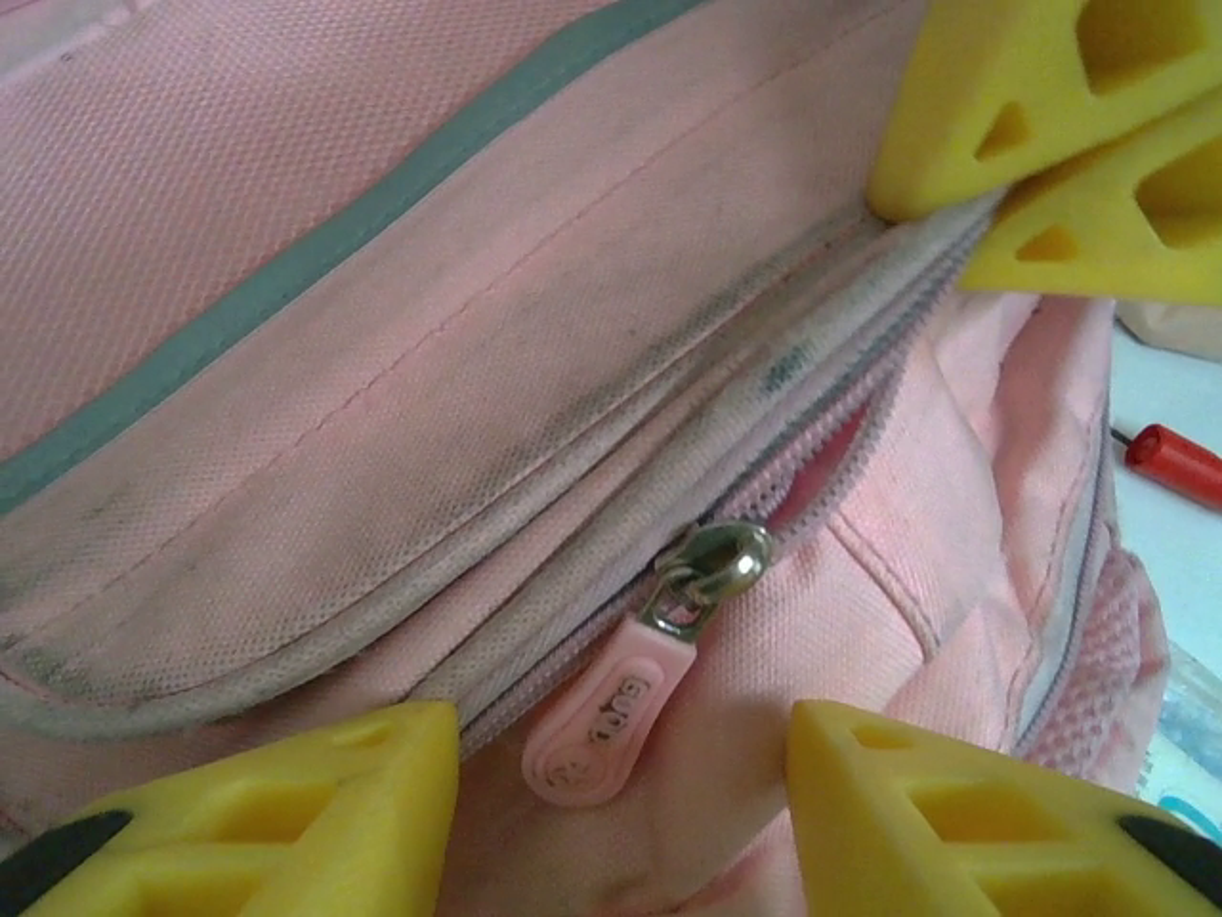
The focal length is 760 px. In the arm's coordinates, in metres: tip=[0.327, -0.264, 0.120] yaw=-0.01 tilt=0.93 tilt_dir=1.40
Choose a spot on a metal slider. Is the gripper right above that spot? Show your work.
Metal slider: pixel (718, 564)
Where the gripper would land: (618, 738)
Error right in the picture: about 0.007 m
Error up in the picture: about 0.016 m
Picture right, in the arm's axes = (cos(yaw), sin(yaw)) = (cos(-0.01), sin(-0.01)) = (1.000, -0.010)
Picture up, in the arm's axes = (-sin(yaw), cos(yaw)) = (0.010, 1.000)
Move = error right * picture right + error up * picture up = 0.007 * (1.000, -0.010) + 0.016 * (0.010, 1.000) = (0.007, 0.016) m
Target = tip + move = (0.327, -0.264) + (0.007, 0.016) = (0.334, -0.248) m
Distance to move = sqrt(0.007^2 + 0.016^2) = 0.017 m
Lined up (within 0.02 m)? 0.017 < 0.02, so yes
